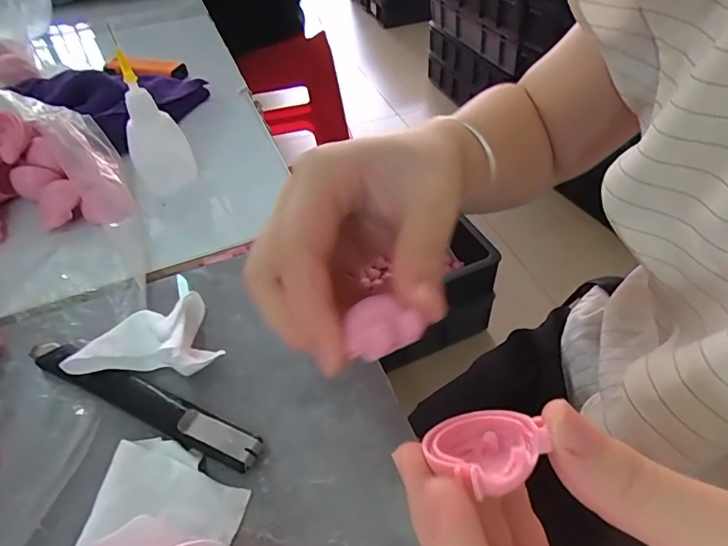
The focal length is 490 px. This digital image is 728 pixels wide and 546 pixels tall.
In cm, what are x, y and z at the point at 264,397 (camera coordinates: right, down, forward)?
(-4.5, 5.7, 22.2)

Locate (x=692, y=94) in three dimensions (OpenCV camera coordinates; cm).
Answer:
(13.6, -7.4, 20.2)

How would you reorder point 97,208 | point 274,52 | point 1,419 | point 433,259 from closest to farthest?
point 433,259 → point 1,419 → point 97,208 → point 274,52

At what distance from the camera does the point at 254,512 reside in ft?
0.62

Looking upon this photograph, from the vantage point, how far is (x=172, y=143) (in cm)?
31.5

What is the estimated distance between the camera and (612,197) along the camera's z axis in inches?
9.80

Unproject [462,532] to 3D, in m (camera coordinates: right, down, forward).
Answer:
(0.021, 0.055, 0.104)

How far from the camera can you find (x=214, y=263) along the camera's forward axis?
0.923 feet

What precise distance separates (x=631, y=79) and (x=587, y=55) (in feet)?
0.20

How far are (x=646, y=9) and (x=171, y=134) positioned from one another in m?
0.28

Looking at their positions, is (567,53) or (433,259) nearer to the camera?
(433,259)

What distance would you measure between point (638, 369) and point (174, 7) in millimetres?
726

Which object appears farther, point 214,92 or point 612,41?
point 214,92

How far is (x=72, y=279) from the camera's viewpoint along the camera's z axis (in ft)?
0.91

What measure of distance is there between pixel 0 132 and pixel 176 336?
209 millimetres

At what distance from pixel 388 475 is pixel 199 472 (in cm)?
7.5

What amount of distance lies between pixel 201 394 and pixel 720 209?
239 mm

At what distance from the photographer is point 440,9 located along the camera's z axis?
184.9 cm

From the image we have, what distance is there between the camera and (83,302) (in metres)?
0.27

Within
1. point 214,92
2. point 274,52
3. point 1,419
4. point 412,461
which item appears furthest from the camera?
point 274,52

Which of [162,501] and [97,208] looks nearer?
[162,501]

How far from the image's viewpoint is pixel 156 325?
230 millimetres

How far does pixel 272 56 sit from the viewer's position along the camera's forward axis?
1.15 meters
